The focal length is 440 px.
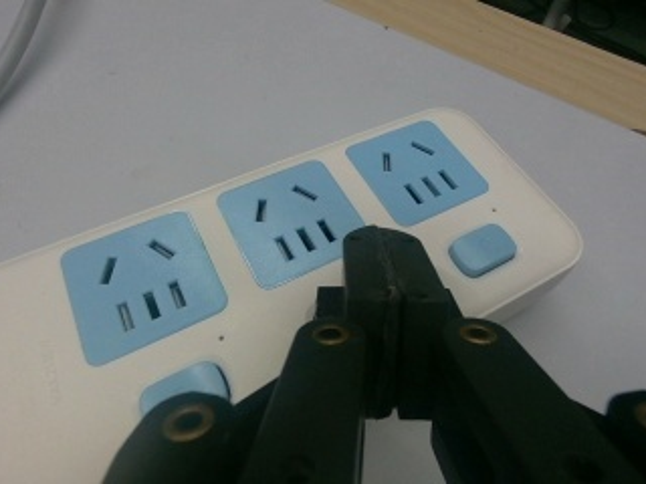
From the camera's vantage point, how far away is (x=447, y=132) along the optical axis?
0.146 m

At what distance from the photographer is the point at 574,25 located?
1.262m

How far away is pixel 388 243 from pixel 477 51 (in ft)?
0.666

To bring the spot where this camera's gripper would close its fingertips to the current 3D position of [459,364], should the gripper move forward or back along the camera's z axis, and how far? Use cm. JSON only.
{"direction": "back", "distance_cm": 4.9}

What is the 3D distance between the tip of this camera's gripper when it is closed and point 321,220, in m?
0.022

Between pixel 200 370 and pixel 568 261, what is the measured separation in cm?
10.1

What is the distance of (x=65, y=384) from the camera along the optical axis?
0.323 ft

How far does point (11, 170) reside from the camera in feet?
0.551

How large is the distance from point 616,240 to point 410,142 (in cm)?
8.9

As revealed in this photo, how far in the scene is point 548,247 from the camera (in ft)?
0.402

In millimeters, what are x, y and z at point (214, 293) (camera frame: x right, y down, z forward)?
(-27, 13, 111)

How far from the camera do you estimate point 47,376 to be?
0.325ft

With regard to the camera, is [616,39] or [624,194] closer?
[624,194]

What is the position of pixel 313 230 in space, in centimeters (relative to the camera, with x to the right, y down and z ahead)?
(-0.2, -0.3, 12.2)

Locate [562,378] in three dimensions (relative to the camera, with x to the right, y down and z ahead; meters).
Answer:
(0.073, 0.042, 0.131)

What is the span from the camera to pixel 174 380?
0.098m

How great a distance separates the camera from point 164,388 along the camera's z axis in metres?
0.097

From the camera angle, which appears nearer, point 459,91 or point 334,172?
point 334,172

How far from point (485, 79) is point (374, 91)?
0.181 feet

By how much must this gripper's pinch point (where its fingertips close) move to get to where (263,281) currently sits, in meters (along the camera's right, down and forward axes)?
(-0.028, 0.004, 0.001)

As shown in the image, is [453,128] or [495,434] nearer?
[495,434]

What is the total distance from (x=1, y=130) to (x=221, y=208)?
0.119m

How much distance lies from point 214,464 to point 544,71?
26.1 cm

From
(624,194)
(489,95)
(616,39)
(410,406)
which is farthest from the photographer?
(616,39)

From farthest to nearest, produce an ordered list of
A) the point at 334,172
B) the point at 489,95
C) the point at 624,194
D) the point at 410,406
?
1. the point at 489,95
2. the point at 624,194
3. the point at 334,172
4. the point at 410,406

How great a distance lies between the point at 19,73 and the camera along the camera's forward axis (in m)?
0.198

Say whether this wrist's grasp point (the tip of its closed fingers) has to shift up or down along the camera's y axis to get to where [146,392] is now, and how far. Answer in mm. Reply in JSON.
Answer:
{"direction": "down", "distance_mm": 27}
